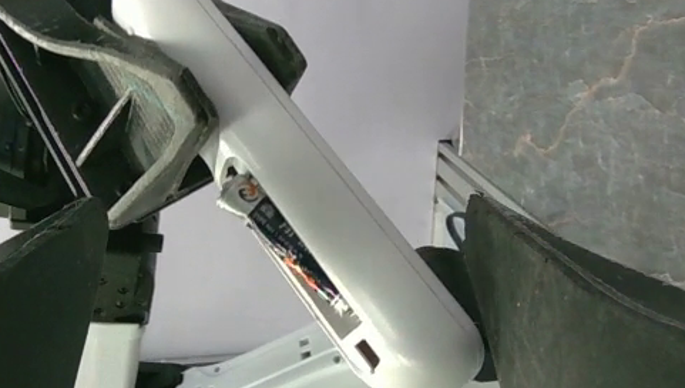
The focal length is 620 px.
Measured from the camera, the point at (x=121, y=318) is 13.9 in away.
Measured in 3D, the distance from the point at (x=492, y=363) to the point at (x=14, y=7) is 6.9 in.
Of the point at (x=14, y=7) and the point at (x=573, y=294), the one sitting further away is the point at (x=14, y=7).
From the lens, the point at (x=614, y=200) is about 17.4 in away.
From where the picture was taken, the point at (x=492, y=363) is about 5.8 in away.
